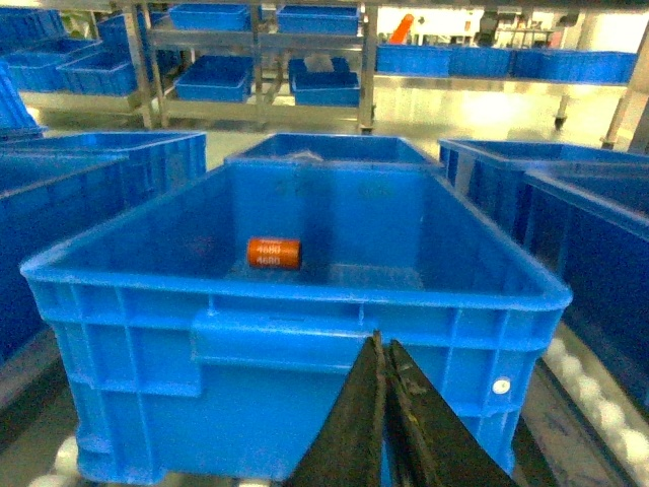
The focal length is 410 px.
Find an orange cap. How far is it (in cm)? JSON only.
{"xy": [273, 253], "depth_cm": 60.4}
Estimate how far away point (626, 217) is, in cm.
41.0
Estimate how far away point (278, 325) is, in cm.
22.1
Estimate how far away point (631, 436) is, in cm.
34.4
